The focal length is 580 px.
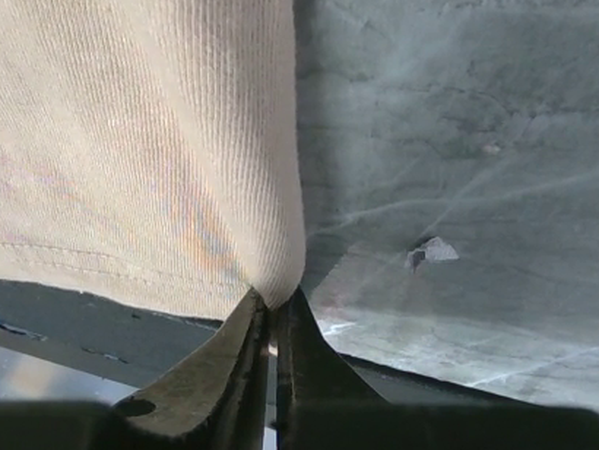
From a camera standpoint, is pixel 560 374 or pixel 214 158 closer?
pixel 214 158

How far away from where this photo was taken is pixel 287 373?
9.0cm

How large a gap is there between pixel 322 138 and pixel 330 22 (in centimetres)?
2.3

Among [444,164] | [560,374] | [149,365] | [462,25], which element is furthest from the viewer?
[149,365]

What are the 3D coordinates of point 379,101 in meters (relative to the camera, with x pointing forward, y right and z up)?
(0.084, 0.012, 0.018)

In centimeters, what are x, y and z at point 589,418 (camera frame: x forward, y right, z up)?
(3.4, 1.7, -1.1)

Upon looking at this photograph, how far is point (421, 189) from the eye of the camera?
0.099 m

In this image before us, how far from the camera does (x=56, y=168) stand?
4.78 inches

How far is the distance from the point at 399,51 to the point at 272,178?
33mm

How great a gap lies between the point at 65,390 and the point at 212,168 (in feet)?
1.052

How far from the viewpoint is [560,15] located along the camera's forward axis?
2.54 inches

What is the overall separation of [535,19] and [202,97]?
0.046 meters

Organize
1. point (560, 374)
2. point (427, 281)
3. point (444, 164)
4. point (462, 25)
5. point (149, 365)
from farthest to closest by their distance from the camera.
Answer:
point (149, 365)
point (560, 374)
point (427, 281)
point (444, 164)
point (462, 25)

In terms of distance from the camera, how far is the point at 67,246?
0.500 feet

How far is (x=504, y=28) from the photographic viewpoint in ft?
0.224

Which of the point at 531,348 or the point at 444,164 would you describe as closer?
the point at 444,164

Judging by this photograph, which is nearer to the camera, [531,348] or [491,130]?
[491,130]

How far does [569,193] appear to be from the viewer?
8.9 cm

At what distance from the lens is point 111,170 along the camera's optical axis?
0.115 m

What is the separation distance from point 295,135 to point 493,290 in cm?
5.6

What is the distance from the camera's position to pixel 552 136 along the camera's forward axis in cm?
8.0

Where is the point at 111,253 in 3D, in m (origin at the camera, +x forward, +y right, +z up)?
(0.149, -0.049, -0.007)

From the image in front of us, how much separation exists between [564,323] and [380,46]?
0.261 ft
